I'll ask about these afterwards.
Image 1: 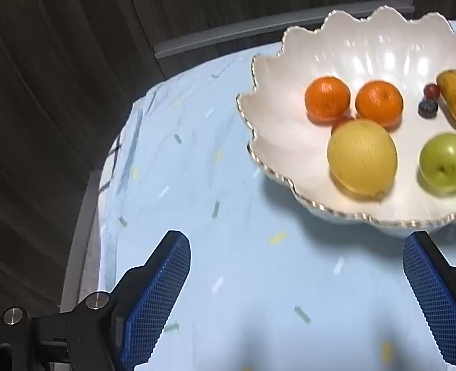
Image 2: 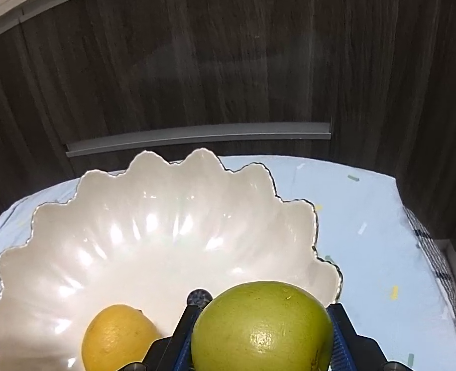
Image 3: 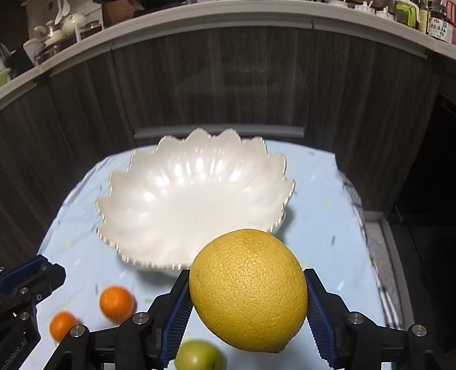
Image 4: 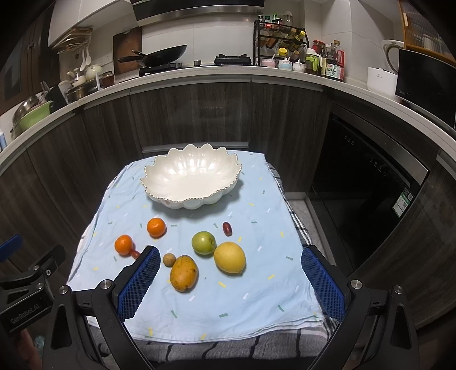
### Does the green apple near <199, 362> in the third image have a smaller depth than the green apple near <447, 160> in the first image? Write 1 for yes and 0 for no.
1

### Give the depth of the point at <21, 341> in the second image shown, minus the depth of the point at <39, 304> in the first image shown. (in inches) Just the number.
-19.0

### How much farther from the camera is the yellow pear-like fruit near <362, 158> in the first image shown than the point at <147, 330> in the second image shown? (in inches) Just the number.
1.7

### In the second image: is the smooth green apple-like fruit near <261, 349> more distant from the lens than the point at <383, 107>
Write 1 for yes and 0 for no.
0

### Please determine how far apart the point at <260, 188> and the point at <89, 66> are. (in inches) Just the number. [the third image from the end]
18.0

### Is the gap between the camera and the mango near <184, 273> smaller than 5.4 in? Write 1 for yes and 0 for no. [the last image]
0

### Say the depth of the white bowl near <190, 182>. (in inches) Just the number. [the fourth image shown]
20.5

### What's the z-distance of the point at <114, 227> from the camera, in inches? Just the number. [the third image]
11.4

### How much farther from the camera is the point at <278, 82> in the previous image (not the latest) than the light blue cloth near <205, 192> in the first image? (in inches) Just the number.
10.6

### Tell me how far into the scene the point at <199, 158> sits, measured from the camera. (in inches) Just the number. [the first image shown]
13.2

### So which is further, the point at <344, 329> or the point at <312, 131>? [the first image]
point at <312, 131>

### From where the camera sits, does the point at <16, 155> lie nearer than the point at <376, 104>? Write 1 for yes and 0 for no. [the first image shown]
0

